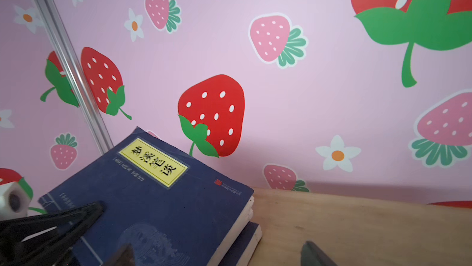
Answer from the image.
Q: Which direction, right or left, takes the gripper closer to the book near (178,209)?
A: left
Q: Can you say whether the yellow label must move left to come in line with the gripper, which is not moving? Answer yes or no.
A: no
Q: Is a 0.075 meters forward movement of the gripper going to undershoot the yellow label with the fingertips? Answer yes or no.
A: yes
Q: gripper goes 0.1 meters forward, fingertips past the book? Answer yes or no.
A: yes
